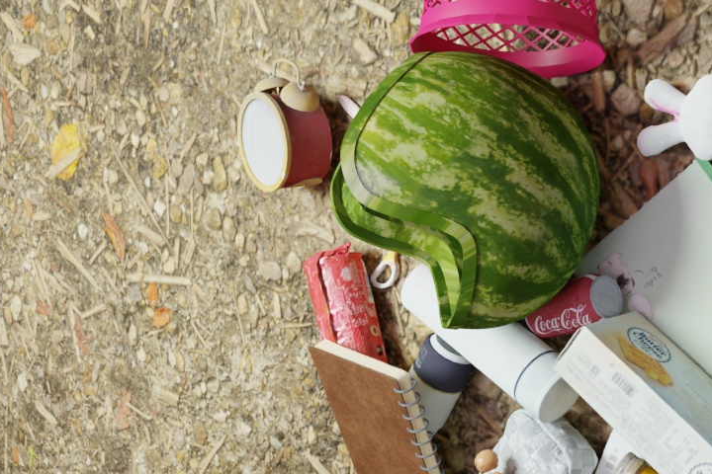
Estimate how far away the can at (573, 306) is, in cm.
91.0
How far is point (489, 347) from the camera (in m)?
0.930
